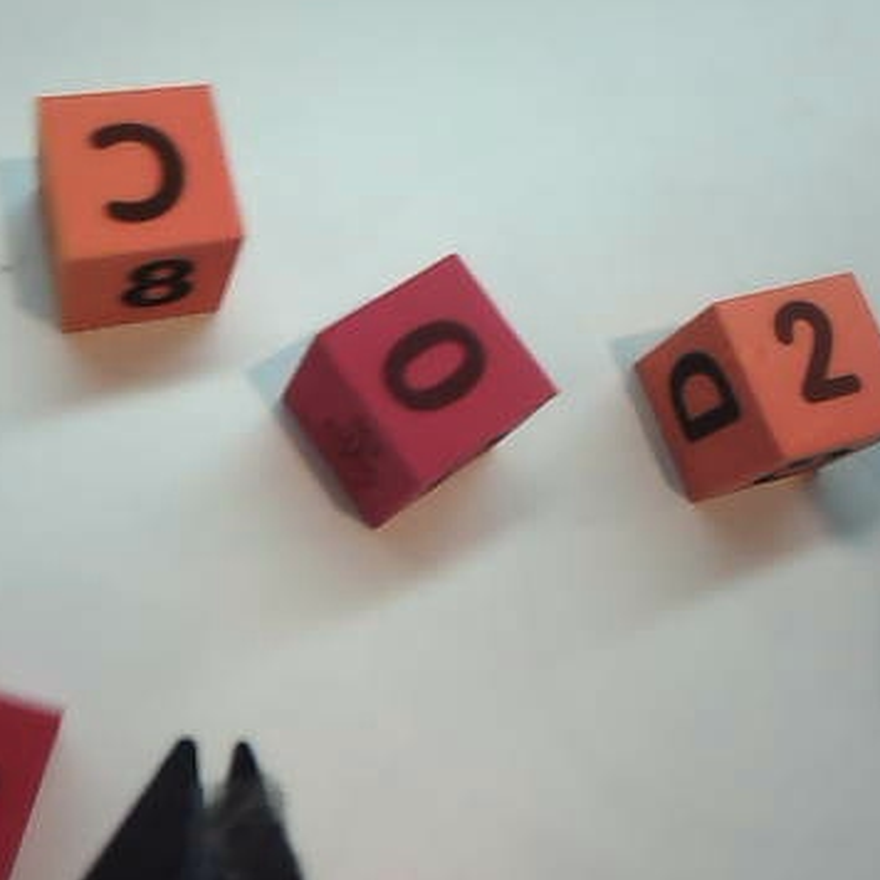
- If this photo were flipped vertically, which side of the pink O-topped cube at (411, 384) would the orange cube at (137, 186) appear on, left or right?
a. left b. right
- a. left
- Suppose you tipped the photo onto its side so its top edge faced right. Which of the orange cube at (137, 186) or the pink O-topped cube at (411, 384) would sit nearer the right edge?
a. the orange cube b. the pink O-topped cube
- a. the orange cube
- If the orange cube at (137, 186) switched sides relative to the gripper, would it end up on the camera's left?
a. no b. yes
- a. no
